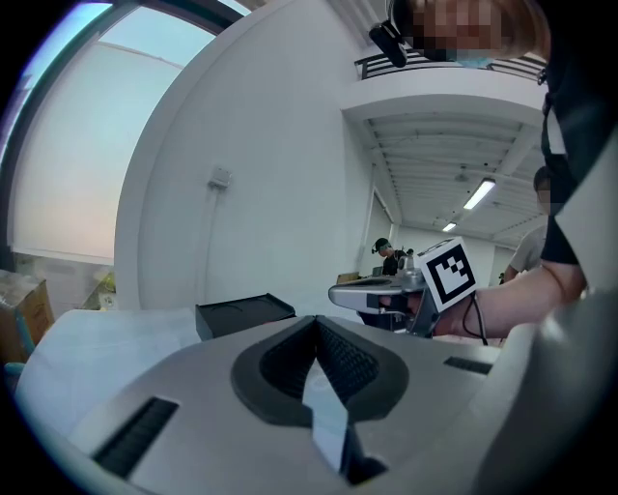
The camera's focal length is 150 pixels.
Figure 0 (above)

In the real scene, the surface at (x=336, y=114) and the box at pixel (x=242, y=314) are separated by 169 centimetres, point to point.
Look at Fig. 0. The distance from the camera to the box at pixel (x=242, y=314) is 34 centimetres.
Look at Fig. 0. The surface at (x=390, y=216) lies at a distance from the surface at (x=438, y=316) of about 452 centimetres.
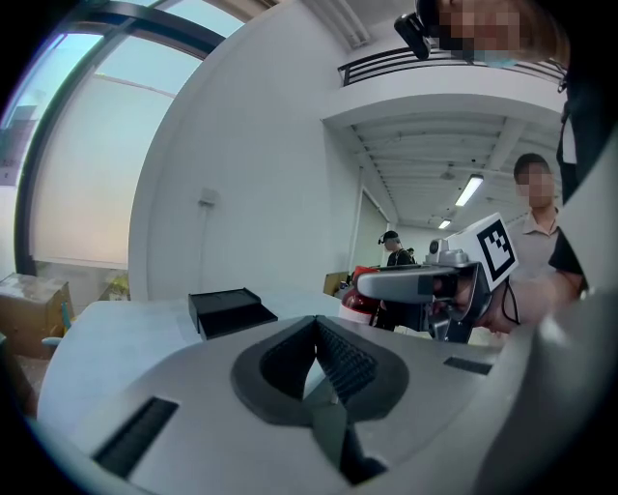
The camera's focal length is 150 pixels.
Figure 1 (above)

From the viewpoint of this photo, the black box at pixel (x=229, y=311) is 44 centimetres away.
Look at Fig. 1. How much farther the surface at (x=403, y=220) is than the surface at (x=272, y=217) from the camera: 336 centimetres.
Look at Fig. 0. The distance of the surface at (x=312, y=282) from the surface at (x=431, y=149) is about 243 centimetres.
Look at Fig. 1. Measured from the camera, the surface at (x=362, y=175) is 219 centimetres away.
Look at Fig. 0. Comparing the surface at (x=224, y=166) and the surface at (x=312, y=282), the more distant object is the surface at (x=312, y=282).
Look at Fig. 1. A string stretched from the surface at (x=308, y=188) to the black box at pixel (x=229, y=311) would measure 118 centimetres.
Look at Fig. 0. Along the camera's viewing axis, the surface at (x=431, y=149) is 149 centimetres out.
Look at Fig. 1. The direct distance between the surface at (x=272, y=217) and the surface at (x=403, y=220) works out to 485 centimetres.
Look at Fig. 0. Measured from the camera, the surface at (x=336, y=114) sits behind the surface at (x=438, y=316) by 99 centimetres.
